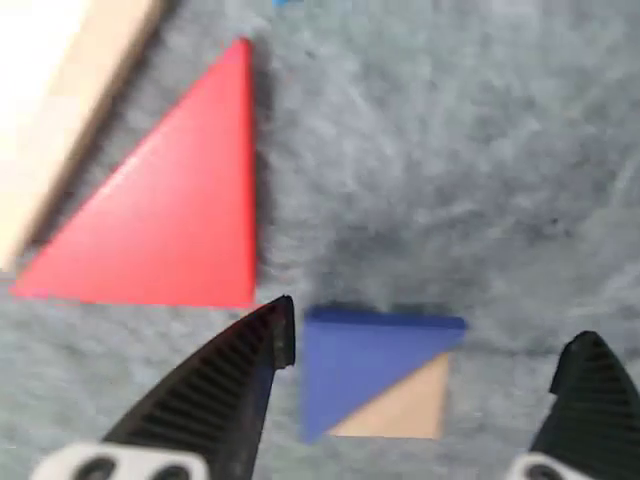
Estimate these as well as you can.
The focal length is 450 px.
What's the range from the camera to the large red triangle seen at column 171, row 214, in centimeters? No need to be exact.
About 12 cm from the camera.
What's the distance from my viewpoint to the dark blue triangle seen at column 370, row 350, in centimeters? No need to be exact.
I'd estimate 14 cm.
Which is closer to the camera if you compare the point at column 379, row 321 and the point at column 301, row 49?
The point at column 301, row 49 is closer to the camera.
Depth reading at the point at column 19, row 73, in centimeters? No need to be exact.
Its depth is about 11 cm.
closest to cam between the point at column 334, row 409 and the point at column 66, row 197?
The point at column 66, row 197 is nearer.
